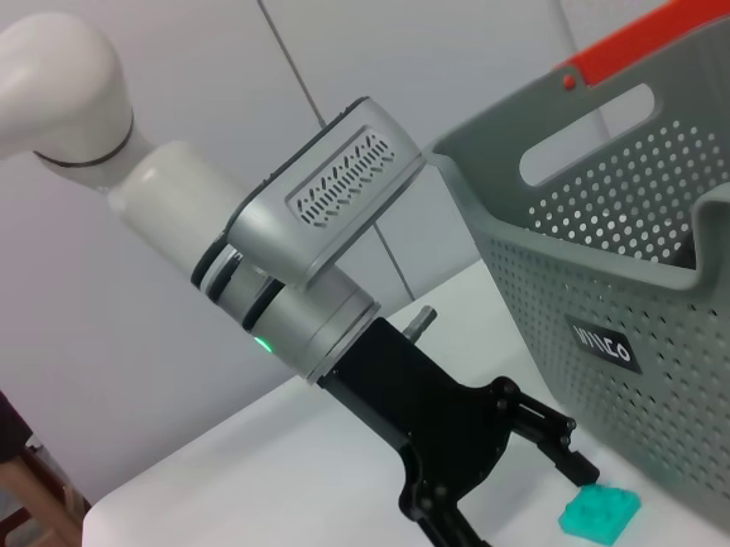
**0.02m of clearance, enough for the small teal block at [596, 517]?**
no

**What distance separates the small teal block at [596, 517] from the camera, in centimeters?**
40.0cm

